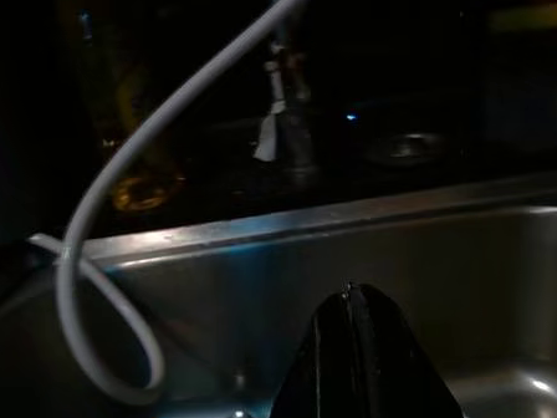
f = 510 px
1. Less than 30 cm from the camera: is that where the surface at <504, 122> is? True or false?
False
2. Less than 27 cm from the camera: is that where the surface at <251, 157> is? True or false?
False
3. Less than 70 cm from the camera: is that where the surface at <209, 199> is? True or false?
True
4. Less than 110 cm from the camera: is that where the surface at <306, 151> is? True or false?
True
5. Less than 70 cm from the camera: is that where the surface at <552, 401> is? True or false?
True
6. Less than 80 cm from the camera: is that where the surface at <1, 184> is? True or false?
True
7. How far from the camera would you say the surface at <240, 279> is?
44.8 cm
